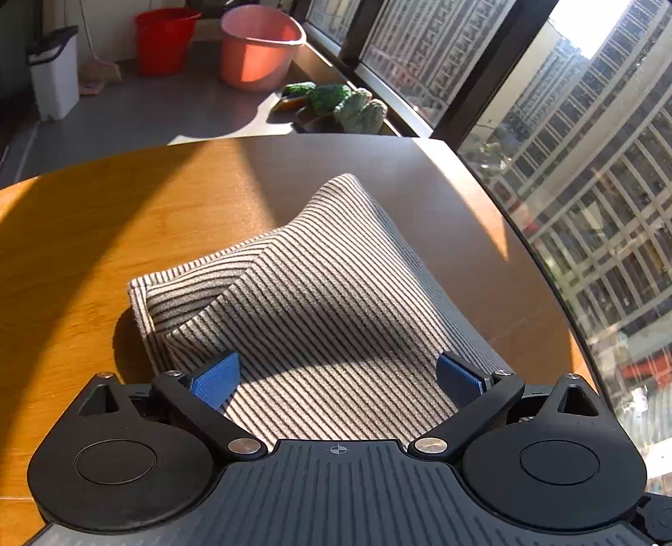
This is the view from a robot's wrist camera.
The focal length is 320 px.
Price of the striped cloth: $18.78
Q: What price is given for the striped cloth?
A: $18.78
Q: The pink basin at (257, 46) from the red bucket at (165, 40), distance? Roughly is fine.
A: Around 475mm.
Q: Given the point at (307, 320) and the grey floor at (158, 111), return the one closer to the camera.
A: The point at (307, 320), I think.
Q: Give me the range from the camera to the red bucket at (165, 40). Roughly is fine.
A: Around 994mm.
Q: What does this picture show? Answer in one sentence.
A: A black gripper is positioned over a folded striped cloth on a wooden table beside a large window.
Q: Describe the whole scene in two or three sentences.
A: A striped cloth lies on a sunlit wooden table, with a black two-sided gripper in the foreground. Behind the table, buckets, a white bin and some green items sit on a grey floor. Tall buildings can be seen through the windows on the right.
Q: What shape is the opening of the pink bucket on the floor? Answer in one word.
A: Round
